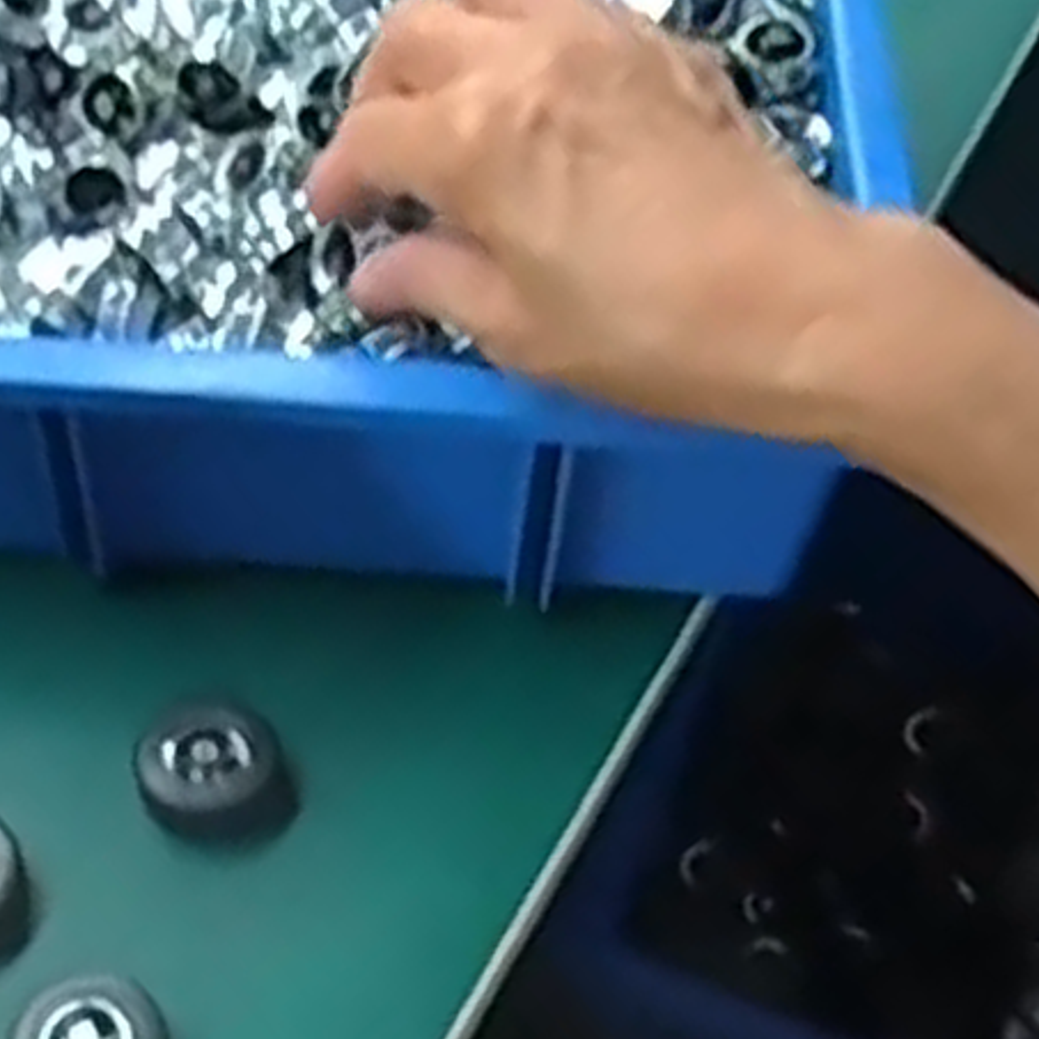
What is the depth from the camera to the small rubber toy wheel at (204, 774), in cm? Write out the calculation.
Edges: (134, 779), (295, 779)
True span across the line of sight ~ 4.3 cm
Span in the image = 295 - 134 = 161 px
Focal length ~ 1740 px
Distance from the camera = focal length * true span / span in the image = 1740 * 4.3 / 161 = 46.5 cm
